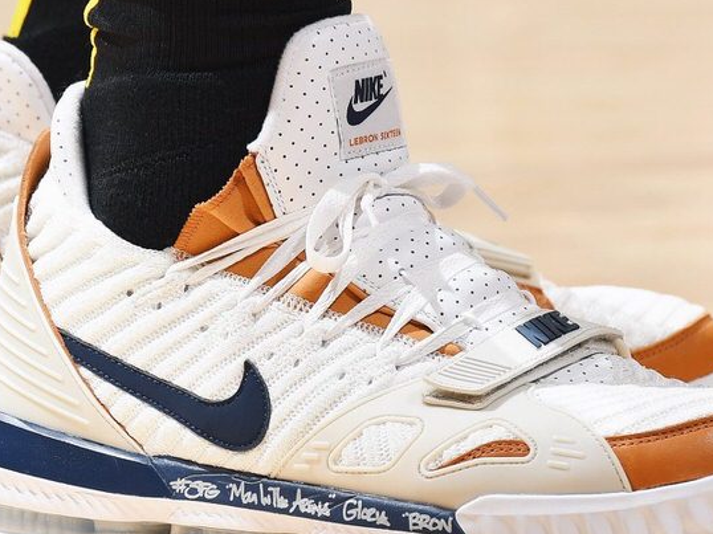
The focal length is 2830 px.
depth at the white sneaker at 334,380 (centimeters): 108.4
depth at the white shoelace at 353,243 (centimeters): 109.6
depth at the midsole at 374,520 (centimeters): 106.2
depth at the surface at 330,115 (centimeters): 110.4
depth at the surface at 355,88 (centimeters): 111.2
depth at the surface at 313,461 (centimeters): 107.6
